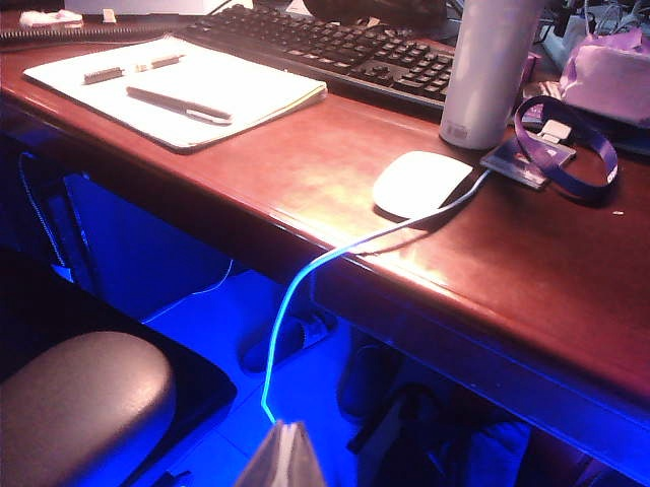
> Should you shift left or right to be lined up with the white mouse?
right
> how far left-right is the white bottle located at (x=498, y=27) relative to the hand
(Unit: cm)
right: 14.7
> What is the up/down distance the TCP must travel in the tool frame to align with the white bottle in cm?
up: 5.0
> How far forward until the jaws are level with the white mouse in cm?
30.3
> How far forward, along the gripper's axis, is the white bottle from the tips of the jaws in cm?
37.6
